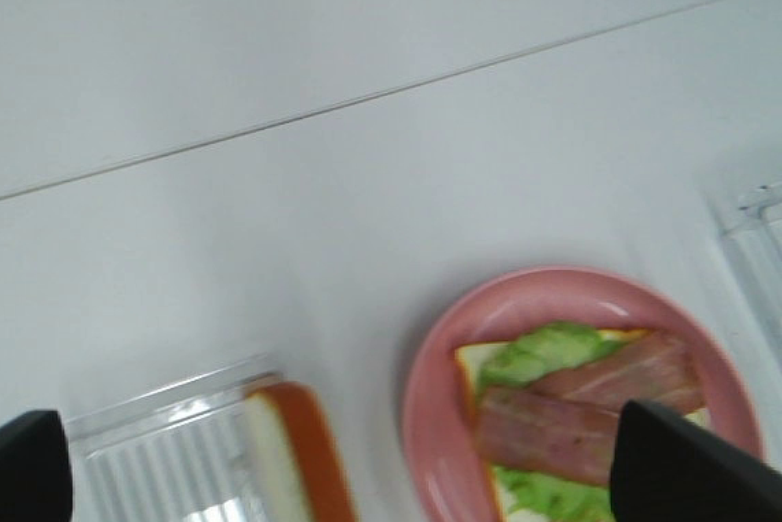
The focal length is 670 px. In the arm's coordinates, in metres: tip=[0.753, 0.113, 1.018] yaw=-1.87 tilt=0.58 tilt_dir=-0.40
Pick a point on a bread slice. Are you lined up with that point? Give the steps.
Bread slice: pixel (304, 491)
Going straight down, the gripper lands at: (305, 437)
Offset right in the picture ~ 0.000 m
Offset up in the picture ~ -0.021 m
Picture right, in the arm's axes = (cos(yaw), sin(yaw)) = (cos(-1.87), sin(-1.87)) = (-0.295, -0.956)
Picture up, in the arm's axes = (-sin(yaw), cos(yaw)) = (0.956, -0.295)
Move = offset right * picture right + offset up * picture up = 0.000 * (-0.295, -0.956) + (-0.021) * (0.956, -0.295) = (-0.020, 0.006) m
New position = tip + move = (0.753, 0.113) + (-0.020, 0.006) = (0.733, 0.119) m
Distance to move = sqrt((-0.020)**2 + 0.006**2) = 0.021 m
Lined up (within 0.02 m)? 0.021 >= 0.02, so no
